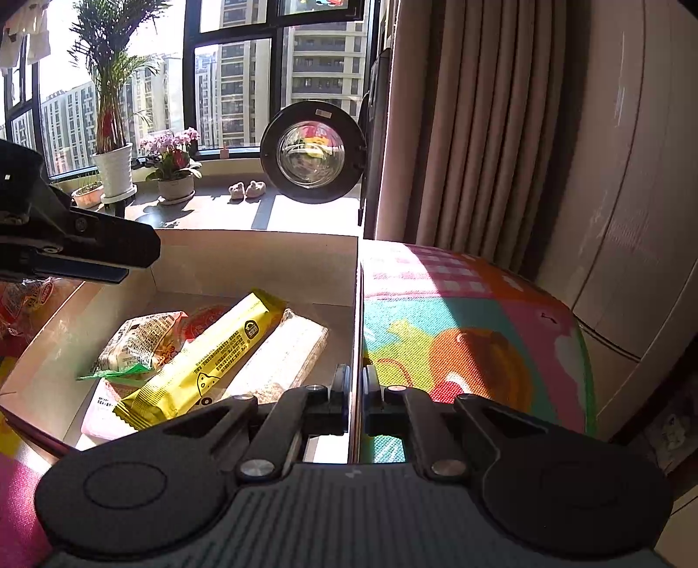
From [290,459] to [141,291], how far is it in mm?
258

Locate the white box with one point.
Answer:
[354, 306]

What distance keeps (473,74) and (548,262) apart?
356mm

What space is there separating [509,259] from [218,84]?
91.66 inches

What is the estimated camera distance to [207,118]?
1989 millimetres

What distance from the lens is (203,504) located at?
0.042 m

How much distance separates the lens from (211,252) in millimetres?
251

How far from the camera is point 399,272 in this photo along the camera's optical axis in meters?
0.329

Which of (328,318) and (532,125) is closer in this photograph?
(328,318)

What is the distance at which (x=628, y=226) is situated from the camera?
0.302 meters

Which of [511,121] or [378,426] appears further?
[511,121]

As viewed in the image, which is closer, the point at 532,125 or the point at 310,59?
the point at 532,125

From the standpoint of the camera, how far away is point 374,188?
93.4cm

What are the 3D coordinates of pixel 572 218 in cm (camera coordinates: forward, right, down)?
(44.5, 35.9, -13.2)

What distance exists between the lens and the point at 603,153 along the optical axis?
33.9 centimetres

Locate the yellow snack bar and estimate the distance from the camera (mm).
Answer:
[204, 362], 167 mm

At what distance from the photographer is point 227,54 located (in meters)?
1.687

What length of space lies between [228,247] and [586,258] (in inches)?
18.55

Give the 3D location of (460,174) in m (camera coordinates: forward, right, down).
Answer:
(0.488, 0.168, -0.201)
